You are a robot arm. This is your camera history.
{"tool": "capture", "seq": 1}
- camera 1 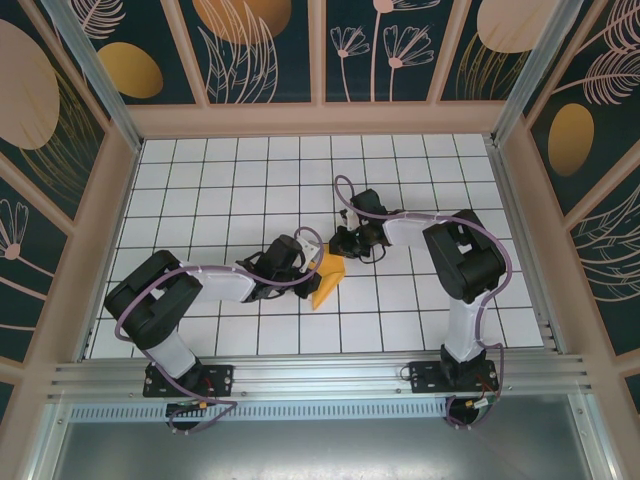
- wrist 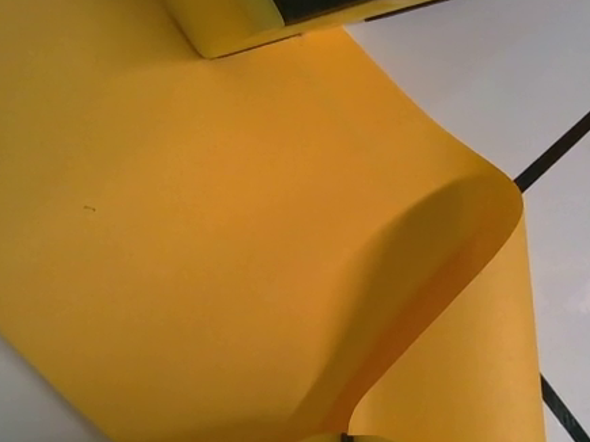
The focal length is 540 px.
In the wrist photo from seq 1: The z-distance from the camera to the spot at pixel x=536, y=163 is 135 millimeters.
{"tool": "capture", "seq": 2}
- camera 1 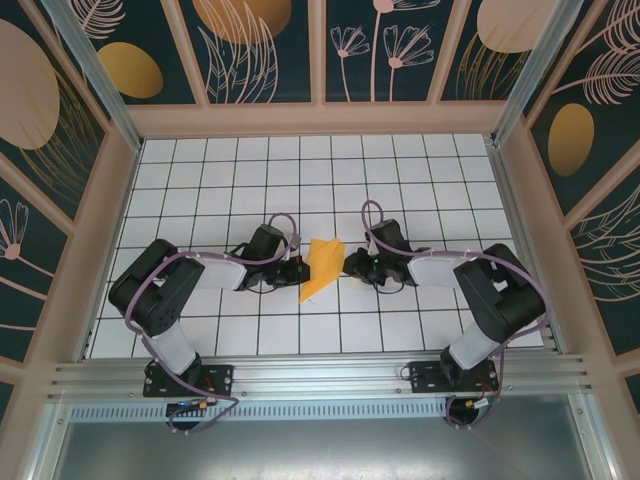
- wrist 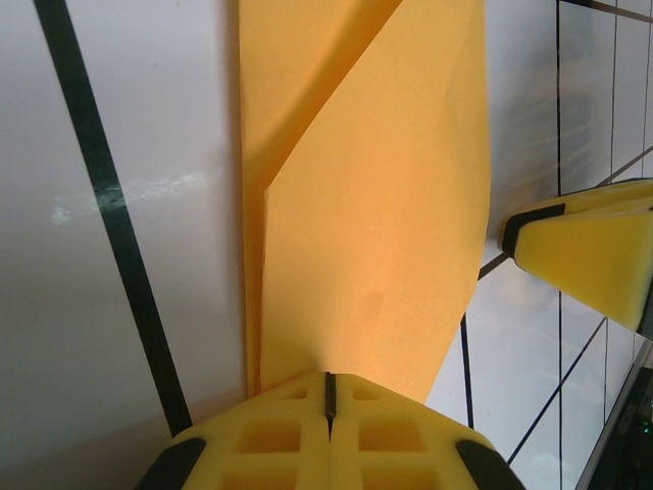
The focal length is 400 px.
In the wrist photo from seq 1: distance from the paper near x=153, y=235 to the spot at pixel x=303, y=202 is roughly 31 millimeters
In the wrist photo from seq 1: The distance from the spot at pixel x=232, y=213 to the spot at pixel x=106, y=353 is 35 millimeters.
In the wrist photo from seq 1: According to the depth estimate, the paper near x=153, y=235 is 103 millimeters from the camera.
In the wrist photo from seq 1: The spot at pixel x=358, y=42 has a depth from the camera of 129 millimeters.
